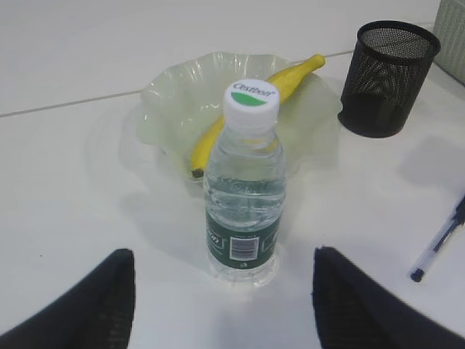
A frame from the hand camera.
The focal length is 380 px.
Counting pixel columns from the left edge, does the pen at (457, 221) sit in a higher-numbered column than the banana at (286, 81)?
yes
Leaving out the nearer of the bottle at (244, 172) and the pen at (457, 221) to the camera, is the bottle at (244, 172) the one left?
no
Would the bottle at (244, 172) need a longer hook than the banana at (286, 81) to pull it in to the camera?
no
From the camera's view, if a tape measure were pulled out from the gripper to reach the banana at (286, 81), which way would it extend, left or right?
right
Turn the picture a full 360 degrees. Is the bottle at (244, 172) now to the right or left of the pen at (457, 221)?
left
